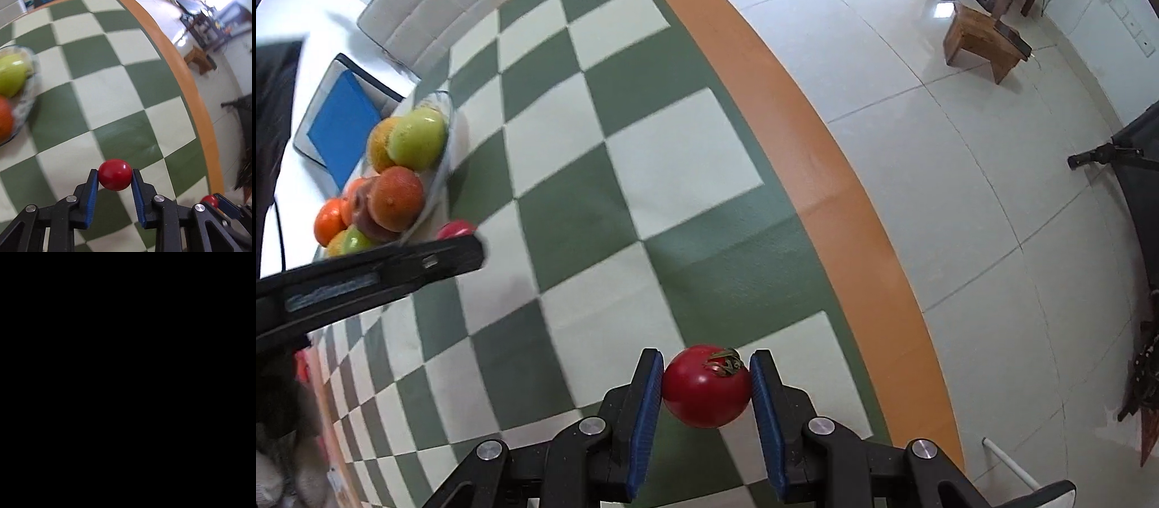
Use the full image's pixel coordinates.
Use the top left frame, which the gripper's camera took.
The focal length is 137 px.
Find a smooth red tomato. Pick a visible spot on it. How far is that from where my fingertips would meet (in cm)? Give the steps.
Where the fingertips would meet: pixel (113, 172), depth ≈ 13.1 cm
Smooth red tomato: pixel (115, 177), depth ≈ 11.0 cm
Ahead = object depth − fingertip depth = 11.0 − 13.1 = -2.1 cm
Right of the fingertips ≈ 0.2 cm
Down from the fingertips ≈ -0.1 cm
Straight-line distance = √(ahead² + right² + down²) = √((-2.1)² + 0.2² + (-0.1)²) = 2.1 cm
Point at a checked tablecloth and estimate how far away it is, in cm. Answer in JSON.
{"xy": [104, 93], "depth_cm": 17.9}
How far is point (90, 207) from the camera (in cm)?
7.4
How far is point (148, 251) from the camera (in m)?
0.177
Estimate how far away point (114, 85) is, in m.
0.182
